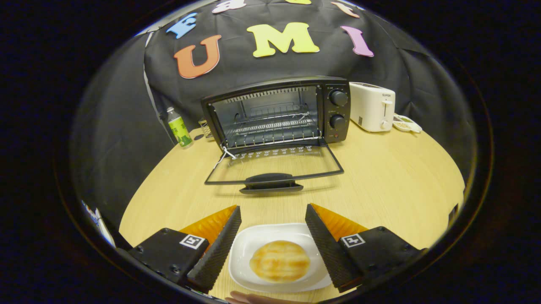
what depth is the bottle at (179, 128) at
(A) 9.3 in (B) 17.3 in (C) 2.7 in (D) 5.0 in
(B) 17.3 in
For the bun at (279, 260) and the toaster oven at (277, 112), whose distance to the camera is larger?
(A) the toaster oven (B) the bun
(A) the toaster oven
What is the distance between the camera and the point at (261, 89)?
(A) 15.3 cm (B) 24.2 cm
(B) 24.2 cm
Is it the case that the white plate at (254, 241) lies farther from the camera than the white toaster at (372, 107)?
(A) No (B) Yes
(A) No
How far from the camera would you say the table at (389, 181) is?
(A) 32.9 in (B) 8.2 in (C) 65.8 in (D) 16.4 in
(B) 8.2 in
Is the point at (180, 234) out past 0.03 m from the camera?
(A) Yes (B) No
(A) Yes
